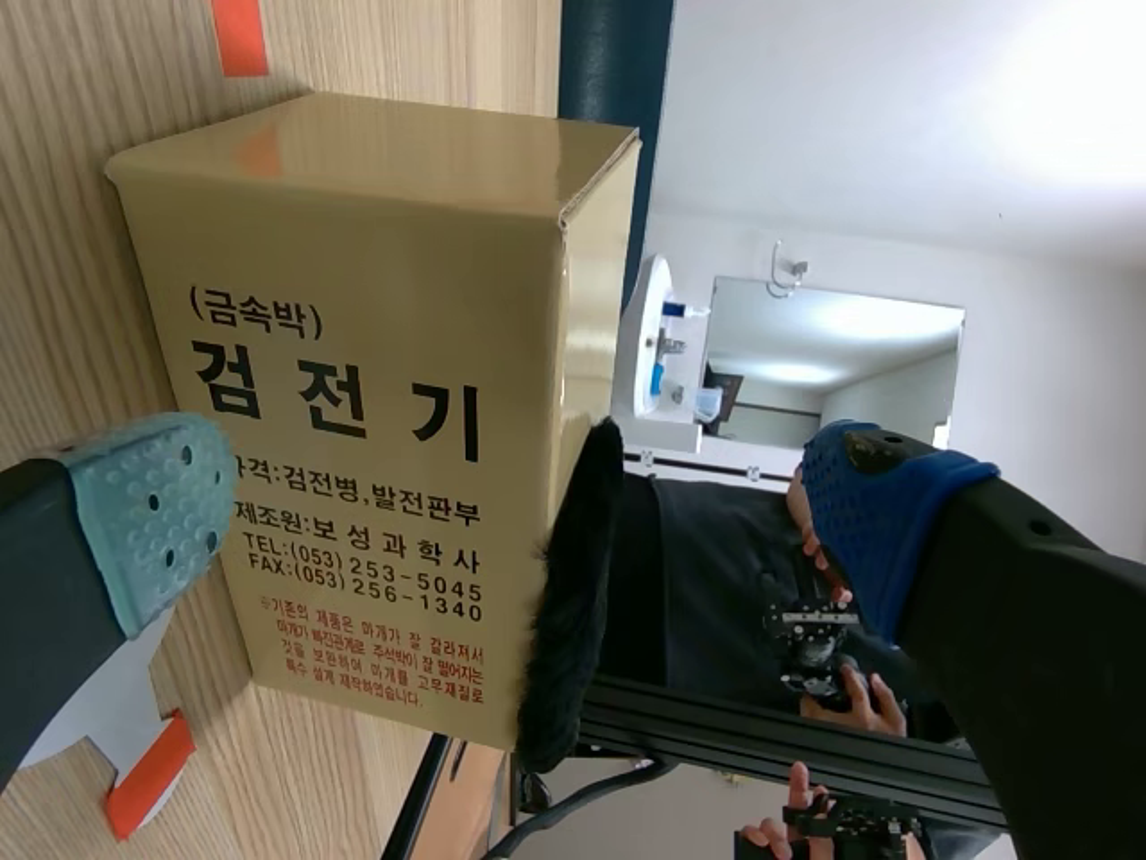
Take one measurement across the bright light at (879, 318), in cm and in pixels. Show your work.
Real size ≈ 55.9 cm
Edges: (815, 316), (960, 321)
Size in the image = √((960 − 815)² + (321 − 316)²) = 145 px
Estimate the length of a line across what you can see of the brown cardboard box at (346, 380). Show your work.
Real size ≈ 18.9 cm
Edges: (309, 694), (380, 100)
Size in the image = √((380 − 309)² + (694 − 100)²) = 598 px
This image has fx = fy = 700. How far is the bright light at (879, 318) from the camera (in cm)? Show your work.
Depth = focal length × real size ÷ size in the image = 700 × 55.9 ÷ 145 = 269.9 cm
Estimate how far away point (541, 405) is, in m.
0.151
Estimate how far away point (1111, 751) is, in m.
0.063
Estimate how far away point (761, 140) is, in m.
2.219
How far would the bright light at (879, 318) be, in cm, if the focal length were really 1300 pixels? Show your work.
Depth = focal length × real size ÷ size in the image = 1300 × 55.9 ÷ 145 = 501.2 cm
